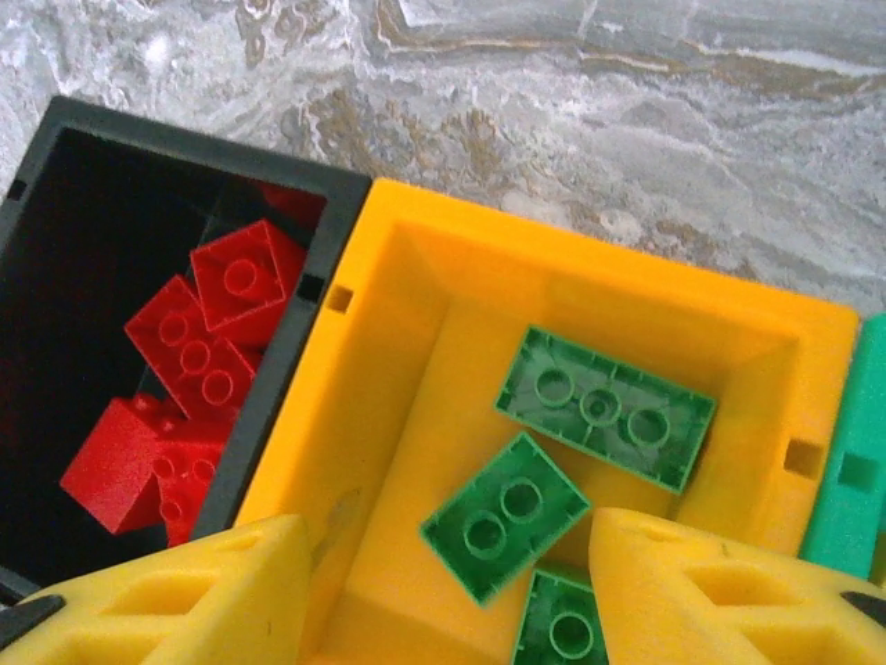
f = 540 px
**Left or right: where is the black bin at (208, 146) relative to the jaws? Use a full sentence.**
Horizontally, the black bin at (208, 146) is offset from the gripper to the left.

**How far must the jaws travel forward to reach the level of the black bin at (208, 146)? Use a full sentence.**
Looking down the gripper's axis, the fingertips are behind the black bin at (208, 146) by 100 mm.

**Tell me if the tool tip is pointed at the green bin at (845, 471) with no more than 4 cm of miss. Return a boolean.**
False

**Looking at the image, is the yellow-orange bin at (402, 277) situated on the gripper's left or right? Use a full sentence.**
With the gripper as reference, the yellow-orange bin at (402, 277) sits to the left.

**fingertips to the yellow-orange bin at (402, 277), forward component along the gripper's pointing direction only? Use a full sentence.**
Looking down the gripper's axis, the fingertips are behind the yellow-orange bin at (402, 277) by 81 mm.

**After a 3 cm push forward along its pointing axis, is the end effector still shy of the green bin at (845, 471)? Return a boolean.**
False

